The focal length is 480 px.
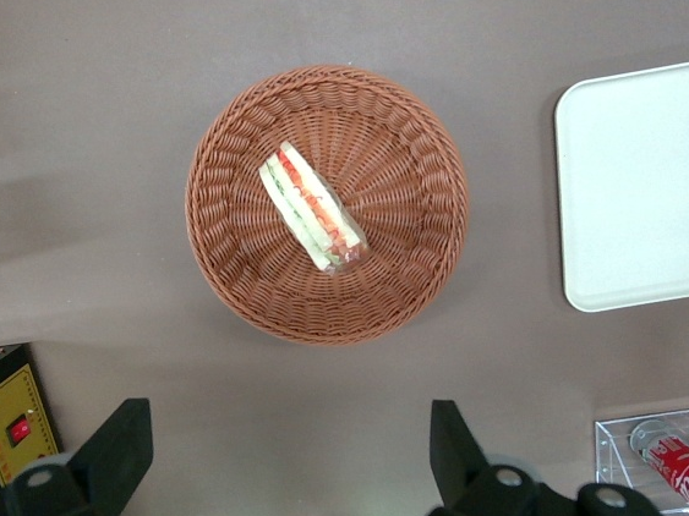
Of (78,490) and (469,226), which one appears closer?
(78,490)

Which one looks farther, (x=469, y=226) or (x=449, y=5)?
(x=469, y=226)

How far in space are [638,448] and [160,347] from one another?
0.61m

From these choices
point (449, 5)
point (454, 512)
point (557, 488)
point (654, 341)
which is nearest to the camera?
point (454, 512)

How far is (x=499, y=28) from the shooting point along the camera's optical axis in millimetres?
504

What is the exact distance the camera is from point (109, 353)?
58.4 centimetres

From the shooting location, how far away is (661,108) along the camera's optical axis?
1.729 ft

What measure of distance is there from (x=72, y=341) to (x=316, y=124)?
15.82 inches

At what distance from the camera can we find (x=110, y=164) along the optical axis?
1.732ft

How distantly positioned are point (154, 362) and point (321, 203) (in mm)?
316

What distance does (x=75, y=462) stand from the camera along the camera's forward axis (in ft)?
0.37

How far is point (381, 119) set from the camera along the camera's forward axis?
50.6cm

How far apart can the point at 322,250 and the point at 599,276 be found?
35.6 centimetres

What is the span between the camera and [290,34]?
0.50 meters

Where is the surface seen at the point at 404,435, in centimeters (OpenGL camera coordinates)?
(7.8, -23.2, -62.1)

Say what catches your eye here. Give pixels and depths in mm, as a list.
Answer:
- tray (638, 188): 549 mm
- basket (414, 245): 546 mm
- sandwich (312, 207): 451 mm

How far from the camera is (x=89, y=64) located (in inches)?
19.74

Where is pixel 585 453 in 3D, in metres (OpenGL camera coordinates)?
(0.317, -0.257, -0.632)
